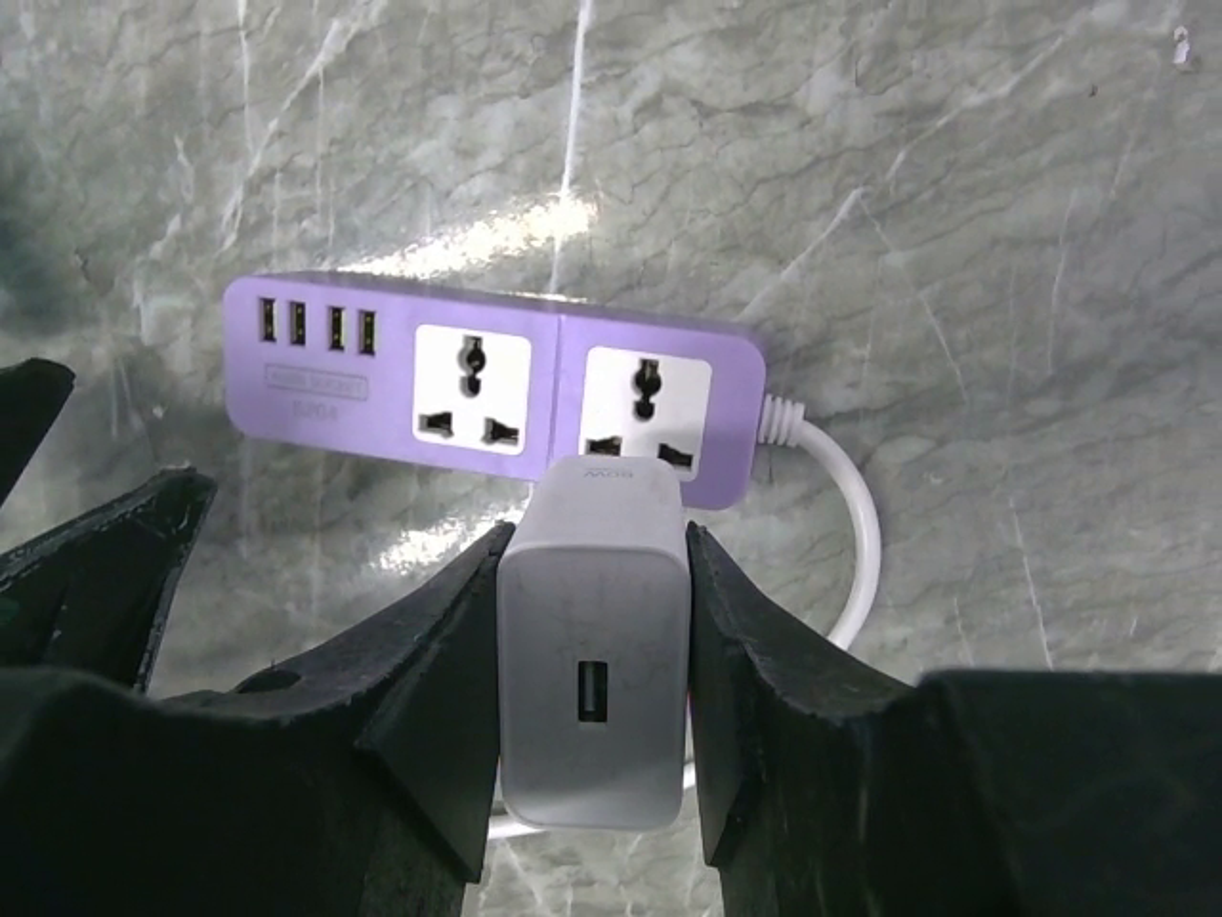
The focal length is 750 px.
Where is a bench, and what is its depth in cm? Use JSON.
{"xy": [993, 230], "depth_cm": 20.6}
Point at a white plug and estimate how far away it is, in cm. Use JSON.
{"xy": [589, 688], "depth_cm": 12.2}
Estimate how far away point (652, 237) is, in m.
0.222
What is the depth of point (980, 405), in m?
0.218
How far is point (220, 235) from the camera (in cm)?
24.6
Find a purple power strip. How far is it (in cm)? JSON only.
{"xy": [382, 373], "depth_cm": 21.5}
